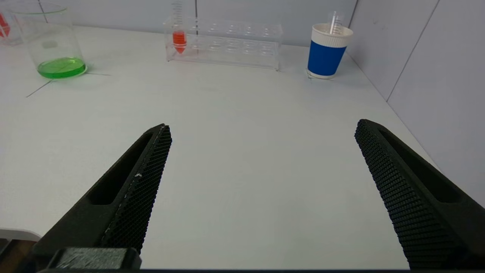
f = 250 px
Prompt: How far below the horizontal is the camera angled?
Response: about 39°

